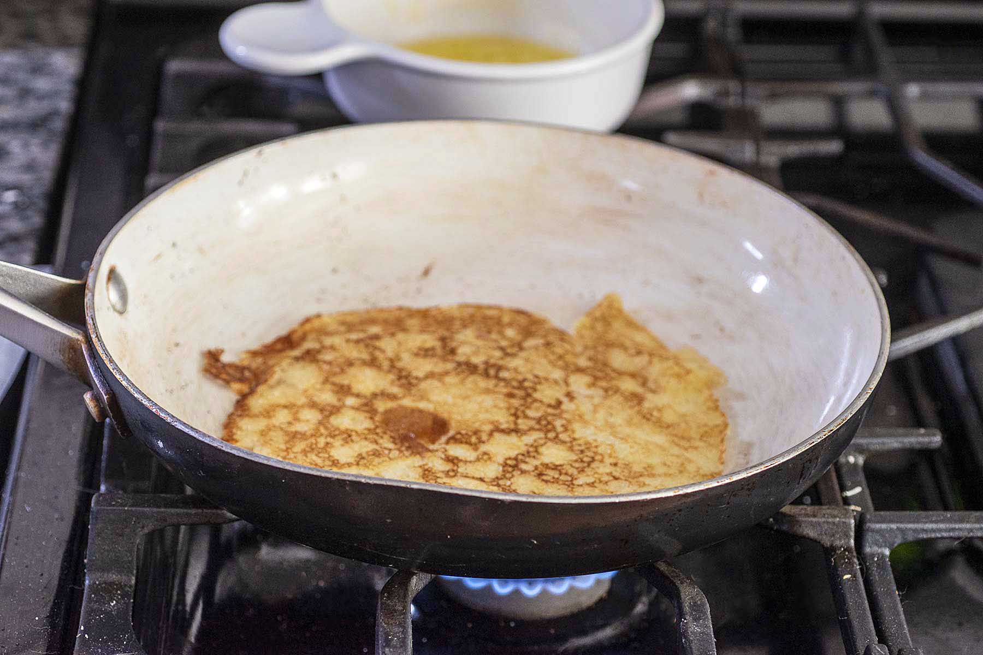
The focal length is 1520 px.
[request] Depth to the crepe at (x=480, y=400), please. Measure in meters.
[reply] 0.546
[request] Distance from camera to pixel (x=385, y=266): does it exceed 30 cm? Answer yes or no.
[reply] yes
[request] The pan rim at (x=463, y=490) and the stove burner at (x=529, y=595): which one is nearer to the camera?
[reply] pan rim
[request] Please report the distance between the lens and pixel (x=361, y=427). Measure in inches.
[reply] 20.8
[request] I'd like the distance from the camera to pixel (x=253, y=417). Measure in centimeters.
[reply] 53.0
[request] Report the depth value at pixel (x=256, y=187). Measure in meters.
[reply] 0.586
